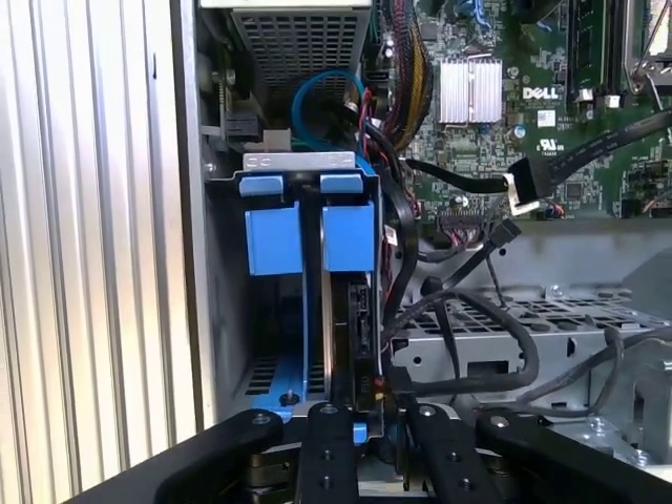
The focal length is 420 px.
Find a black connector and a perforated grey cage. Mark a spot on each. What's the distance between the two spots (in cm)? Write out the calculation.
Black connector: at (530, 172), depth ≈ 12.8 cm
Perforated grey cage: at (292, 44), depth ≈ 17.8 cm
Offset across the image ≈ 10.3 cm
Depth offset = 17.8 - 12.8 = 5.0 cm
Distance = √(offset across the image² + depth offset²) = √(10.3² + 5.0²) = 11.4 cm
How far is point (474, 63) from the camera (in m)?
0.287
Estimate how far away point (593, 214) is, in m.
0.310
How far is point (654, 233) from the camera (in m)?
0.324
